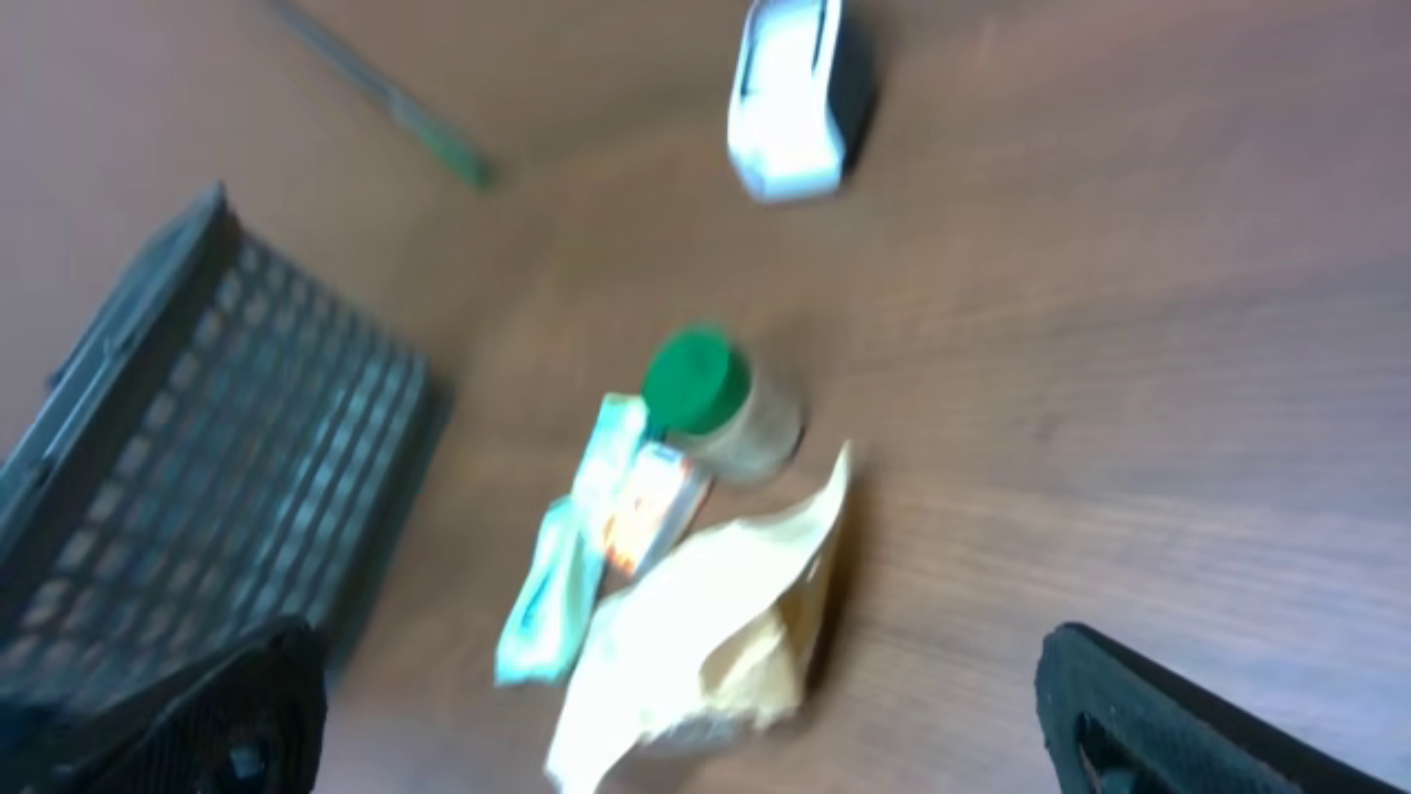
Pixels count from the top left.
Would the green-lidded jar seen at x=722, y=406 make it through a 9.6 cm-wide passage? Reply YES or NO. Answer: YES.
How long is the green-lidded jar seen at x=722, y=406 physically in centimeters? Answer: ~10.2 cm.
